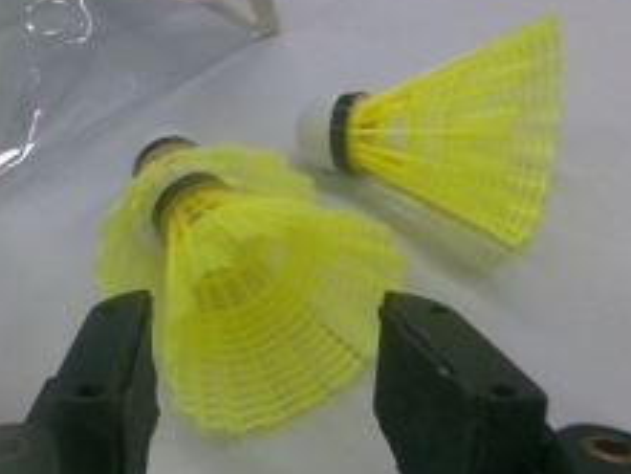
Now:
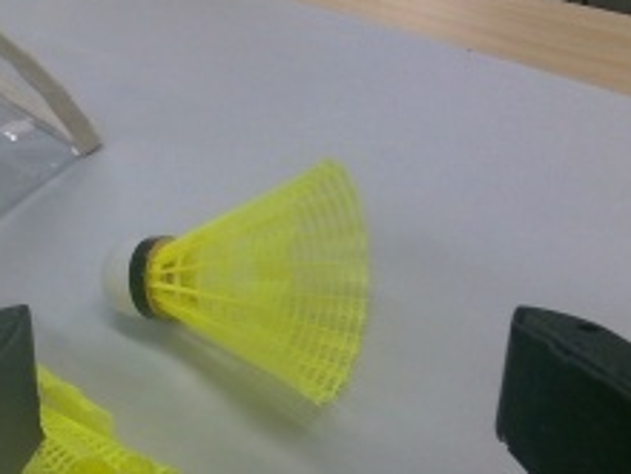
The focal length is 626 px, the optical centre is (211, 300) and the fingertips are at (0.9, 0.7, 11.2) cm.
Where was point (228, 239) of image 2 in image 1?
[433, 91]
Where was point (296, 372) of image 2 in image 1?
[487, 217]
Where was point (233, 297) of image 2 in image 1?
[431, 146]
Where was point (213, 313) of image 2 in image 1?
[409, 161]
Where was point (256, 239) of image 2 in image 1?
[461, 91]
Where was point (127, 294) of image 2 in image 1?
[326, 139]
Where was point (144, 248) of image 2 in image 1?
[344, 101]
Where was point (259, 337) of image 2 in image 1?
[451, 185]
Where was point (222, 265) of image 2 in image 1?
[424, 115]
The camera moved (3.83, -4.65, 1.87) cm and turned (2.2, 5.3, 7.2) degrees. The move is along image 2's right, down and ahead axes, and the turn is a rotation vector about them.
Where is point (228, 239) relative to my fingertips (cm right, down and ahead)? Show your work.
In image 1: (433, 91)
Lens distortion: small
Without the rotation = (433, 91) rotated by (-2.2, -5.3, -7.2) degrees = (342, 101)
Disparity in y = 101 − 239 = -138 px
Pixels from centre = 101 − 300 = -199 px
Depth = (focal length × move down − pixels from centre × move ahead) ÷ disparity = (626 × (-4.65) − (-199) × 1.87) ÷ (-138) = (-2910.9 − (-372.13)) ÷ (-138) = -2538.77 ÷ (-138) = 18.4 cm
Right of the camera = (x − centre x) × depth ÷ focal length = (228 − 211) × 18.4 ÷ 626 = 0.5 cm
Down from the camera = (y − centre y) × depth ÷ focal length = (239 − 300) × 18.4 ÷ 626 = -1.8 cm
Offset = (right, down, depth) − fingertips = (0.5, -1.8, 18.4) − (0.9, 0.7, 11.2) = (-0.4, -2.5, 7.2) cm
Between the fingers? no
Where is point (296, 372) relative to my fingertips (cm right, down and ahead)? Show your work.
In image 1: (487, 217)
Lens distortion: small
Without the rotation = (487, 217) rotated by (-2.2, -5.3, -7.2) degrees = (409, 215)
Disparity in y = 215 − 372 = -157 px
Pixels from centre = 215 − 300 = -85 px
Depth = (focal length × move down − pixels from centre × move ahead) ÷ disparity = (626 × (-4.65) − (-85) × 1.87) ÷ (-157) = (-2910.9 − (-158.95)) ÷ (-157) = -2751.95 ÷ (-157) = 17.5 cm
Right of the camera = (x − centre x) × depth ÷ focal length = (296 − 211) × 17.5 ÷ 626 = 2.4 cm
Down from the camera = (y − centre y) × depth ÷ focal length = (372 − 300) × 17.5 ÷ 626 = 2.0 cm
Offset = (right, down, depth) − fingertips = (2.4, 2.0, 17.5) − (0.9, 0.7, 11.2) = (1.5, 1.3, 6.3) cm
Between the fingers? no
